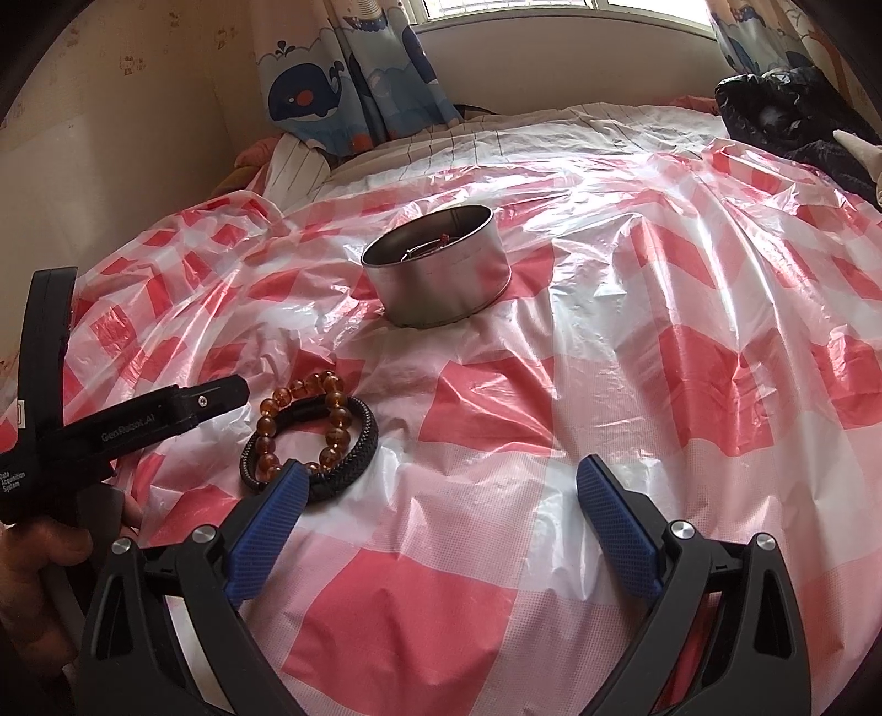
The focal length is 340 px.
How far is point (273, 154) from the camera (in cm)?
63.9
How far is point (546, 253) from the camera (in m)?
0.22
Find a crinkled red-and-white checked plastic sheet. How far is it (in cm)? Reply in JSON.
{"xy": [687, 319], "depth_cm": 12.8}
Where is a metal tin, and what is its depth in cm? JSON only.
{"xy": [427, 279], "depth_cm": 19.7}
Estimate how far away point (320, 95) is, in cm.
71.3
